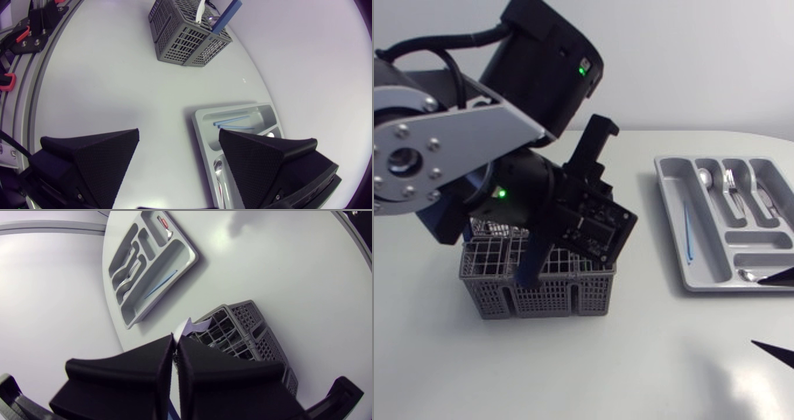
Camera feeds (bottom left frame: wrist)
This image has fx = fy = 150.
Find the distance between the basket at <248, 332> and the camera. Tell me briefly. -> Around 7.2 inches.
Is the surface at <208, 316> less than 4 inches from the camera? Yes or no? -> no
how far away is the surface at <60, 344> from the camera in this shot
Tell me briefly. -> Close to 20.5 inches.
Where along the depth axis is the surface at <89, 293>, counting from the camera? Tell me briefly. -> 29.0 inches, roughly.
